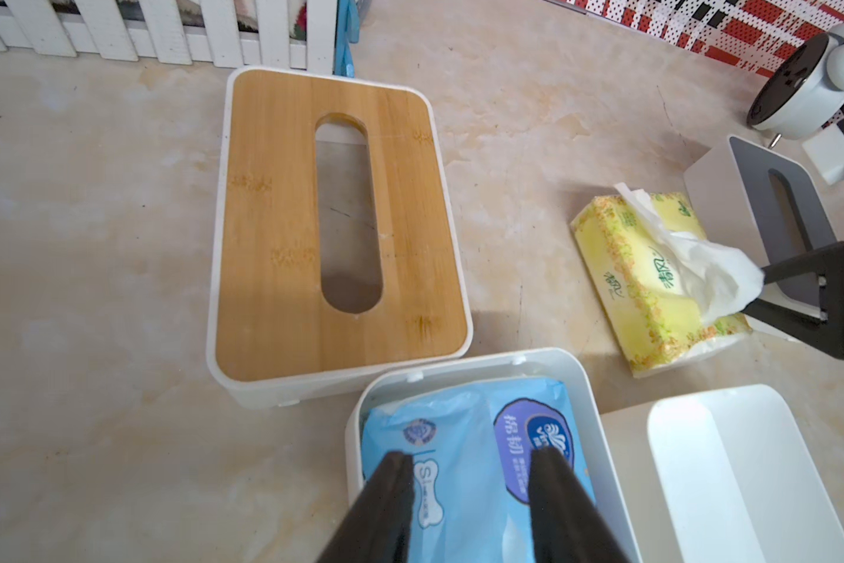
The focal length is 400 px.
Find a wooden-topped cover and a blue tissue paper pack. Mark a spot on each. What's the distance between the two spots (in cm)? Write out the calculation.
Wooden-topped cover: at (283, 334), depth ≈ 17.7 cm
Blue tissue paper pack: at (471, 430), depth ≈ 18.2 cm
Difference in the image plane ≈ 9.4 cm
Depth difference = 18.2 - 17.7 = 0.5 cm
Straight-line distance = sqrt(difference in the image plane^2 + depth difference^2) = sqrt(9.4^2 + 0.5^2) = 9.4 cm
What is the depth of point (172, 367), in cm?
20.4
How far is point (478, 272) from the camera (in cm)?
29.5
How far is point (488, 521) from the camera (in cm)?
16.5
